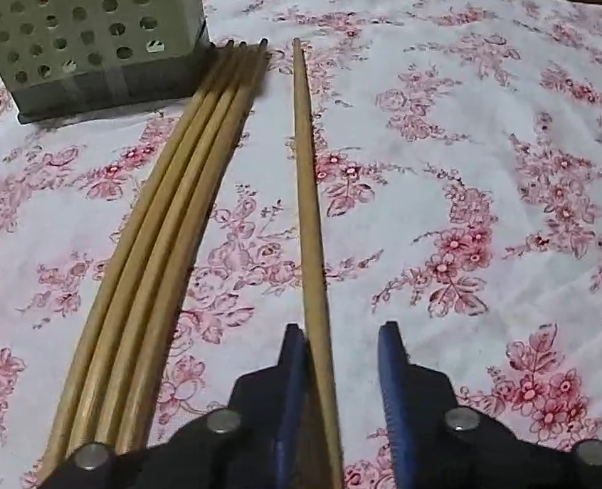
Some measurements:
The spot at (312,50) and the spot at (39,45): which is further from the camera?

Looks like the spot at (312,50).

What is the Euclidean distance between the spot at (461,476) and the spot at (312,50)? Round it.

Approximately 0.24 m.

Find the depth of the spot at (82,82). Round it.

0.21 m from the camera.

